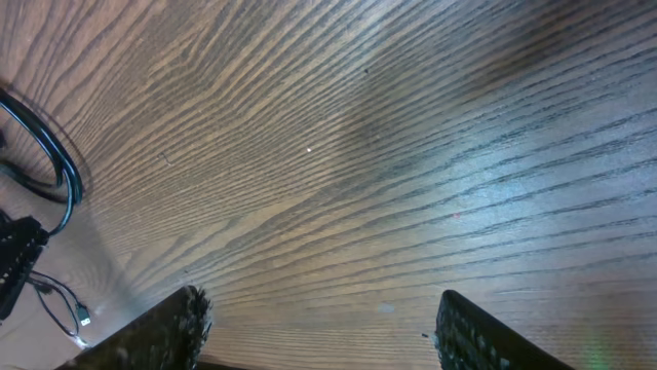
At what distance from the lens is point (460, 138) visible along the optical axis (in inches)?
4.95

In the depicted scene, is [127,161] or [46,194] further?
[46,194]

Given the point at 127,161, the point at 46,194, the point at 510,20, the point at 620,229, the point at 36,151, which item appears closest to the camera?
the point at 510,20

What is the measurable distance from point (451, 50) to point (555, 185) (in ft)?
0.207

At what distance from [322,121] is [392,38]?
0.153 ft

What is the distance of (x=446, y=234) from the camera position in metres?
0.156

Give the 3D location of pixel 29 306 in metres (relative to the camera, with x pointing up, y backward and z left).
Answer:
(-0.289, -0.775, 0.696)

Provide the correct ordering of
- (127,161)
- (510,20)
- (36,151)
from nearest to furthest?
(510,20) → (127,161) → (36,151)

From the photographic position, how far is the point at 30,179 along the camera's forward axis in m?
0.331

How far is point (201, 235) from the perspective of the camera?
25.5cm

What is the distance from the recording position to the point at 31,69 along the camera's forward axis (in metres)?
0.217

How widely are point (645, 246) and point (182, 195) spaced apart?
24.4cm

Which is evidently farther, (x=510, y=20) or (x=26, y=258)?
(x=26, y=258)

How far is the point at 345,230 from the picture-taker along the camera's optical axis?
184mm

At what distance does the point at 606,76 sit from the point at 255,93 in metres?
0.128

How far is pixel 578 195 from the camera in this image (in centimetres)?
12.0

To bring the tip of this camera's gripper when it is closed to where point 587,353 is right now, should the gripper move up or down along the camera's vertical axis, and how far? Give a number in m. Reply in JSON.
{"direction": "down", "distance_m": 0.049}

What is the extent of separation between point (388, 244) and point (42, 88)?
0.251m

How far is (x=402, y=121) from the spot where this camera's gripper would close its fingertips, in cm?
7.6

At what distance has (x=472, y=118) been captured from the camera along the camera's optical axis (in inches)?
4.72

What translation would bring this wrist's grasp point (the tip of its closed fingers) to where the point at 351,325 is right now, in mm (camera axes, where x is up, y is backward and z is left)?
(-68, -148, -19)

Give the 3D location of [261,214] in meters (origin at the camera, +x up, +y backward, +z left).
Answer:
(-0.019, -0.207, 0.040)

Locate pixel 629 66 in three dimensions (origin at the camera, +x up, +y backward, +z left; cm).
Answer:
(3.3, -9.3, -8.6)

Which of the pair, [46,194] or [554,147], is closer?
[554,147]

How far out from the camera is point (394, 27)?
0.112m

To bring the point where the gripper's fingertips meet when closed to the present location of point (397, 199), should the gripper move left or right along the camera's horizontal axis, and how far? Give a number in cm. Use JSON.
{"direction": "right", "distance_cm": 3.4}

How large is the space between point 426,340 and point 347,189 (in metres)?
0.123
